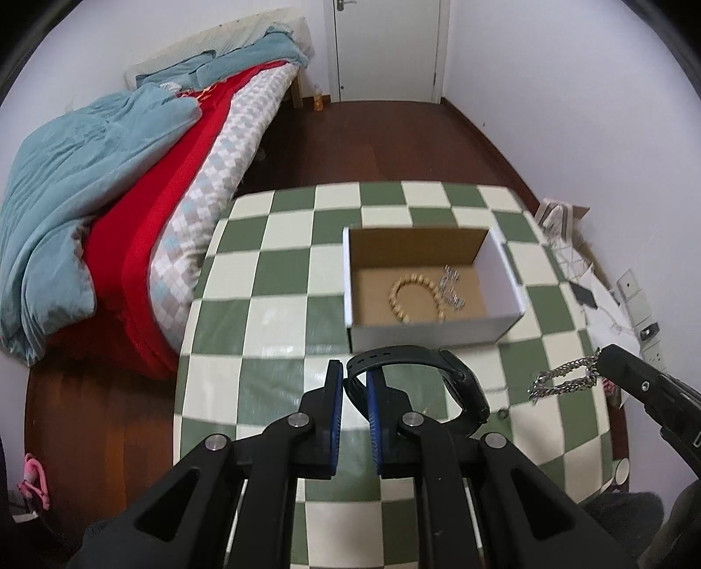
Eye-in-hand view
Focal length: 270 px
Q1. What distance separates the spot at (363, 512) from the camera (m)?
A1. 0.201 meters

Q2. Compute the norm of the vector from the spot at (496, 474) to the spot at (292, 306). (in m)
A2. 0.297 meters

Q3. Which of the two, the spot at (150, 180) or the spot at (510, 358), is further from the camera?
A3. the spot at (150, 180)

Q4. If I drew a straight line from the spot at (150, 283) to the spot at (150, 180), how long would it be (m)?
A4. 0.296 meters

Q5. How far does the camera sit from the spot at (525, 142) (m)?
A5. 0.977 meters

